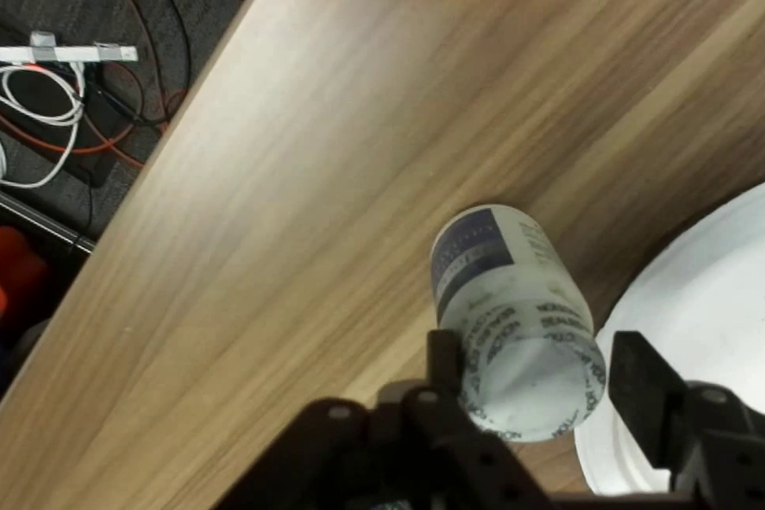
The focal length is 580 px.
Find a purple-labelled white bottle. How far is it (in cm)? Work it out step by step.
Position in the image: (508, 272)
Opposite edges: (461, 339), (584, 299)
Size in pixels = √((584 − 461)² + (339 − 299)²) = 129 px
Real size ≈ 3.6 cm
Depth = focal length × real size / size in pixels = 580 × 3.6 / 129 = 16.2 cm
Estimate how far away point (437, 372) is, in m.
0.139
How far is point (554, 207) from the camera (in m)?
0.219
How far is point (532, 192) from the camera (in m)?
0.216
